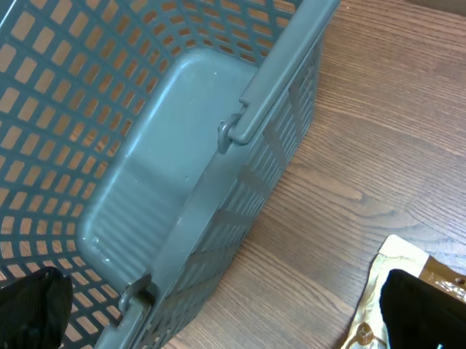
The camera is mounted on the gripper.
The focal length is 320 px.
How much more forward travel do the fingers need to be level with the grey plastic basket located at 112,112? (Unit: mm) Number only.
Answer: 355
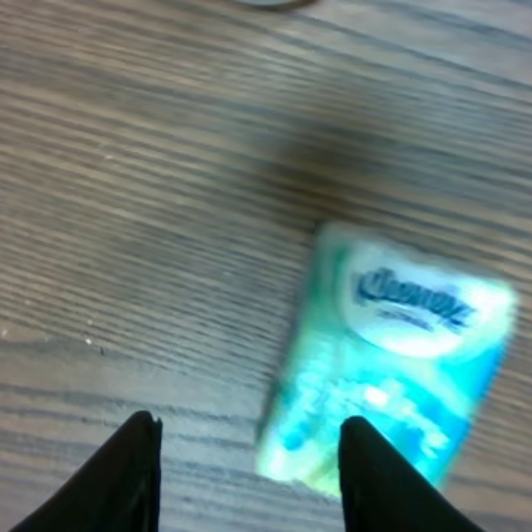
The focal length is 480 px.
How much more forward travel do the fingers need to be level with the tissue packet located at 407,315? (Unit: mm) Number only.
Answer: 47
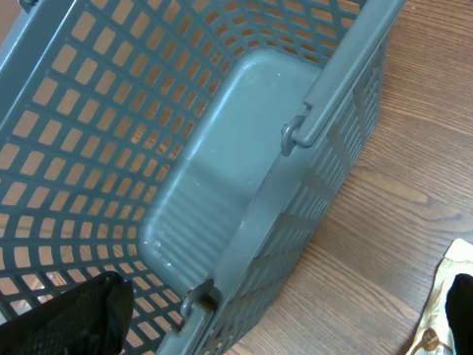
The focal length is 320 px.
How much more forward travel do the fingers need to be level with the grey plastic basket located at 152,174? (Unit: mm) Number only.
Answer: 336
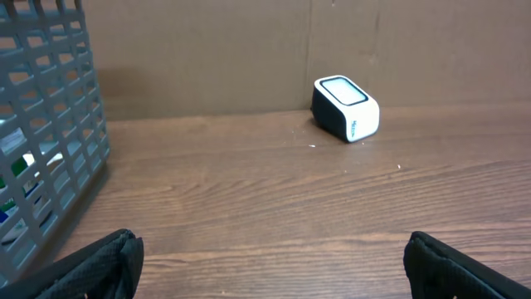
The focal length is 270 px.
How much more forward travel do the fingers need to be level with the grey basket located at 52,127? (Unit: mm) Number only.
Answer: 173
